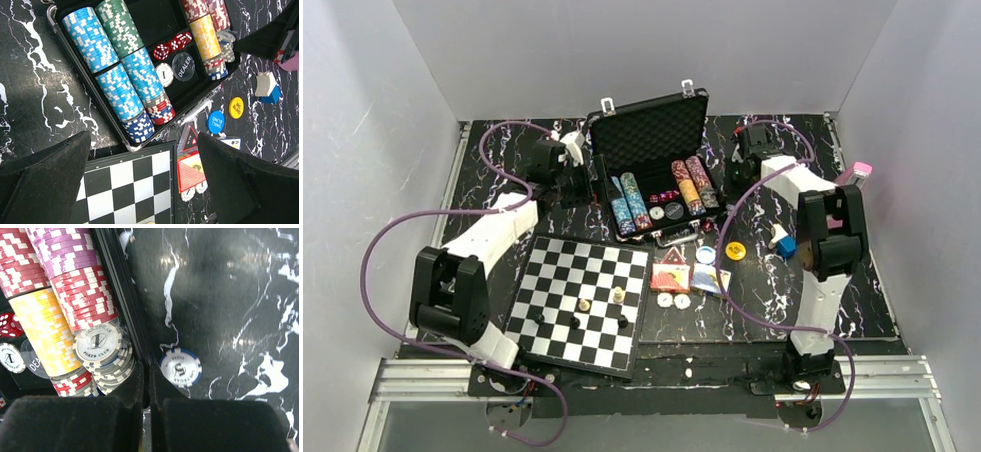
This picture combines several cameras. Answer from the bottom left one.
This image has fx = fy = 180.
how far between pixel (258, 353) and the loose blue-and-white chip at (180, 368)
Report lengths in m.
0.067 meters.
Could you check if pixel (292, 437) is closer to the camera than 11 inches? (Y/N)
Y.
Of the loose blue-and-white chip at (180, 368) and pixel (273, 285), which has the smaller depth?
Pixel (273, 285).
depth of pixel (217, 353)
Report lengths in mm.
158 millimeters.
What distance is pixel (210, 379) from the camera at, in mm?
170 millimeters.
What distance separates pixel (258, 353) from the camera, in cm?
15.0 centimeters.
